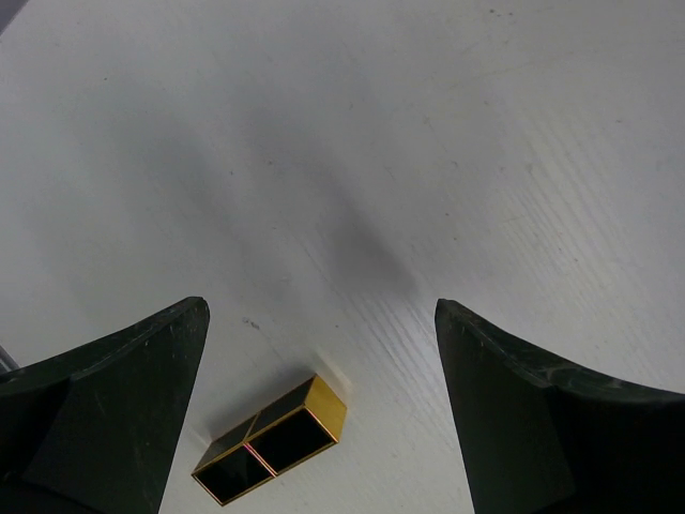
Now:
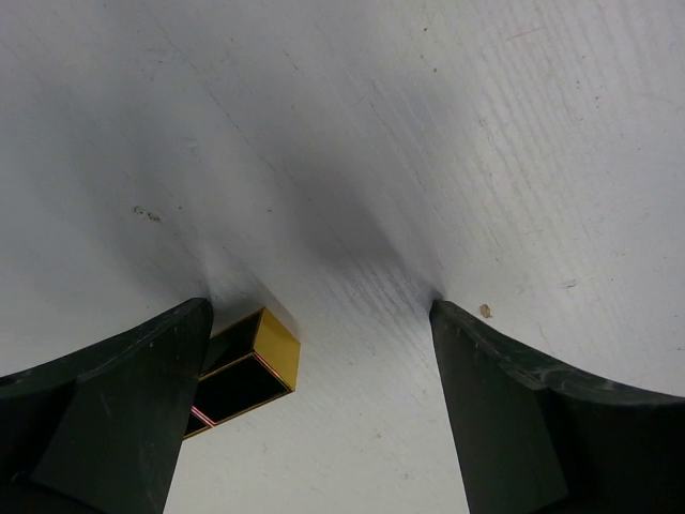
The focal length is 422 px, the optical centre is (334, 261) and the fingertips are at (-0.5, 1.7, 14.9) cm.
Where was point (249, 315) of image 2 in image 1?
[304, 382]
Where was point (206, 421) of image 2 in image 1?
[269, 471]
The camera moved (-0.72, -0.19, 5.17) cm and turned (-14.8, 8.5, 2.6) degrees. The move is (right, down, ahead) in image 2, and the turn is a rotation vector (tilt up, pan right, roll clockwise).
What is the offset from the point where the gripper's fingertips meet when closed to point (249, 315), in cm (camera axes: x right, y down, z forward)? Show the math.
Same point in image 1: (304, 382)
Lens distortion: too large to triangulate
Estimated depth ≈ 15.3 cm
Right of the camera = (x - centre x) × depth / focal length = (249 - 334) × 15.3 / 422 = -3.1 cm
Down from the camera = (y - centre y) × depth / focal length = (315 - 261) × 15.3 / 422 = 2.0 cm
From the fingertips = (right, down, depth) - fingertips = (-3.1, 2.0, 15.3) - (-0.5, 1.7, 14.9) = (-2.6, 0.3, 0.4) cm
Would the fingertips close on that exact spot? maybe
